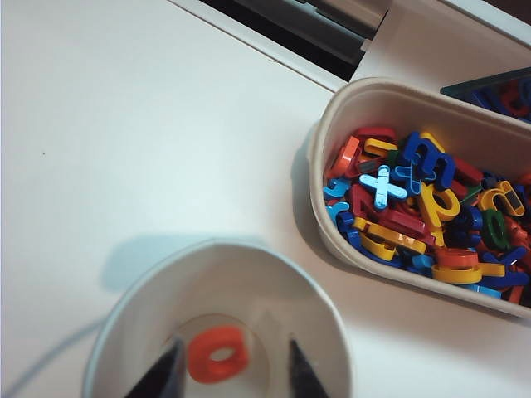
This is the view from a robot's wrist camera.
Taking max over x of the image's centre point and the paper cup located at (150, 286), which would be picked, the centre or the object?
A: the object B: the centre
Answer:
B
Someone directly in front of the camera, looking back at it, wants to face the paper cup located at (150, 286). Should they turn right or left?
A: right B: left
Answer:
A
